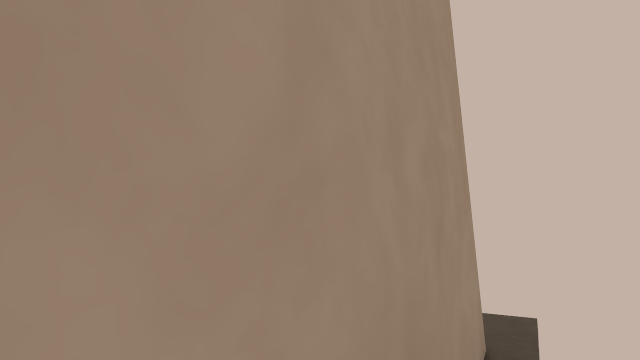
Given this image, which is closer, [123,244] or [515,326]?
[123,244]

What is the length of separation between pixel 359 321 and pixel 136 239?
469 mm

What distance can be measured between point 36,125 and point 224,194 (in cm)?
18.2

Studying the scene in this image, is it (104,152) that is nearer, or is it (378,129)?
(104,152)

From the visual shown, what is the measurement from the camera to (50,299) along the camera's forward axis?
0.242 m

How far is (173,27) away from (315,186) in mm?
302

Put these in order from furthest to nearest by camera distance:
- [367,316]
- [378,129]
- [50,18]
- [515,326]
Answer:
[515,326]
[378,129]
[367,316]
[50,18]

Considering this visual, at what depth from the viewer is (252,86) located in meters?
0.448

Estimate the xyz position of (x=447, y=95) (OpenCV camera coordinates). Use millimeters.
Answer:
(618, -410, 1638)

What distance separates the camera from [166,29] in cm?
34.5

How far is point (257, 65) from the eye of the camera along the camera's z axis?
46.1cm

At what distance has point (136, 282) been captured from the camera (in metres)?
0.295

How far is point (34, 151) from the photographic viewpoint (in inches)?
9.56

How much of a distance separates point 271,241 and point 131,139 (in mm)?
216

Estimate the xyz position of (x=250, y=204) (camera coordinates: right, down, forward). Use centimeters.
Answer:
(-8.7, 3.1, 42.3)

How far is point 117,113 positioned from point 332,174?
373mm

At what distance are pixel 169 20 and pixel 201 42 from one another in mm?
40

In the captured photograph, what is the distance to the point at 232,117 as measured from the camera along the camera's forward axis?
0.412m

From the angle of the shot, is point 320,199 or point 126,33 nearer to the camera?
point 126,33

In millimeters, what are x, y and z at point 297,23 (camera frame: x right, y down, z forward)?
(-37, -258, 556)

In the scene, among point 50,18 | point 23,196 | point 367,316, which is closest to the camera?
point 23,196

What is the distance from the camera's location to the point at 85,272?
0.862ft

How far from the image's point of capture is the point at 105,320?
0.891ft
